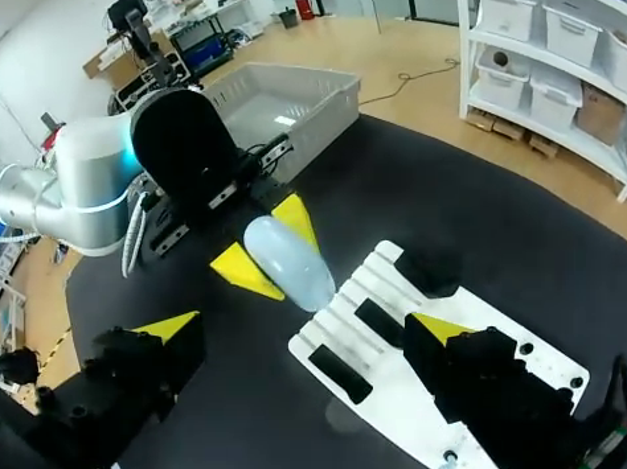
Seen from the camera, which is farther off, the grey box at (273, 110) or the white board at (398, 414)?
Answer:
The grey box is the more distant one.
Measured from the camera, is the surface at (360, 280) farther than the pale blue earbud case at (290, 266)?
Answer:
yep
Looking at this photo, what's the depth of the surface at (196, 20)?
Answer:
2.757 metres.
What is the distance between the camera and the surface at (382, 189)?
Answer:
Somewhere near 0.350 metres.
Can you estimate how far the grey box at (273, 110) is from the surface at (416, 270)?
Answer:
approx 0.450 metres
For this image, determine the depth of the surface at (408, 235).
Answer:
It's 0.306 metres away.
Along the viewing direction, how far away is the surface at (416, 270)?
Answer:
The camera is 0.248 metres from the surface at (416, 270).
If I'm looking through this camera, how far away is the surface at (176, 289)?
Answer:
It's 0.351 metres away.
